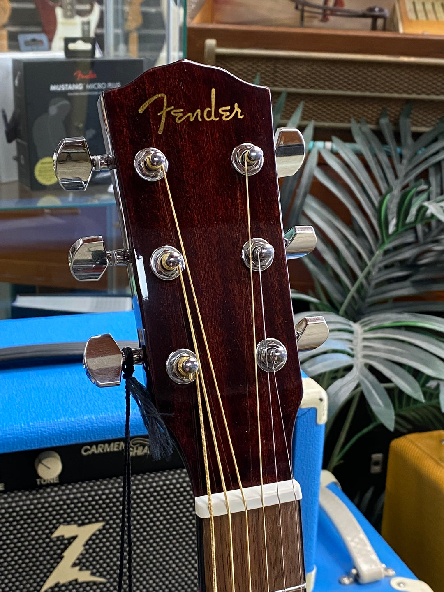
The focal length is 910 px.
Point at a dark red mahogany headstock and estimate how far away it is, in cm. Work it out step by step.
Position in the image: (208, 258)
Edges: (176, 63), (244, 486)
Span in pixels = sqrt((244 - 176)^2 + (486 - 63)^2) = 428 px
Real span: about 18.3 cm
Distance = focal length * real span / span in pixels = 910 * 18.3 / 428 = 38.9 cm
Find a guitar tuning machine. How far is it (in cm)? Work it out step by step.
Position in the image: (93, 259)
Edges: (68, 262), (129, 254)
Span in pixels = sqrt((129 - 68)^2 + (262 - 254)^2) = 62 px
Real span: about 2.5 cm
Distance = focal length * real span / span in pixels = 910 * 2.5 / 62 = 36.7 cm
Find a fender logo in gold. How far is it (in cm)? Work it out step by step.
Position in the image: (190, 115)
Edges: (138, 109), (243, 115)
Span in pixels = sqrt((243 - 138)^2 + (115 - 109)^2) = 105 px
Real span: about 4.4 cm
Distance = focal length * real span / span in pixels = 910 * 4.4 / 105 = 38.1 cm
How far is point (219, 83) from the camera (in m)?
0.38
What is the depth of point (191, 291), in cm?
38.8
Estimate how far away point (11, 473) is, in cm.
49.0
